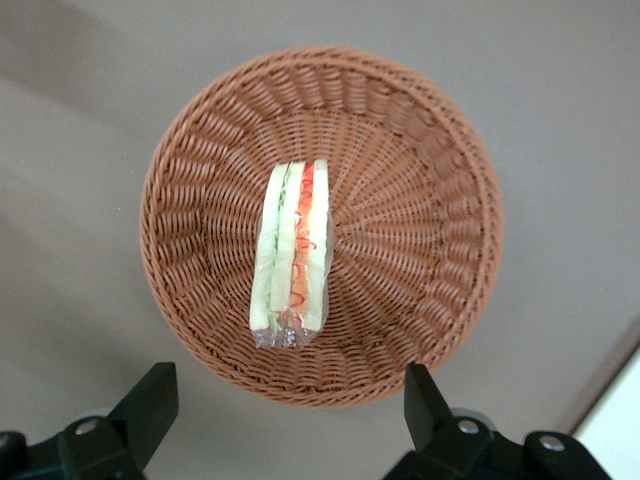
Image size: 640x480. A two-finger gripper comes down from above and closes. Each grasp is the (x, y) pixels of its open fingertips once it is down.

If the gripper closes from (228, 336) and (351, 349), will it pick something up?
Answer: No

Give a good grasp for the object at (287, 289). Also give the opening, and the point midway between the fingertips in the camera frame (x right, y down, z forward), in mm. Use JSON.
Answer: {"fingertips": [[231, 262], [354, 268]], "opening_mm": 88, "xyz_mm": [-21, 14, 276]}

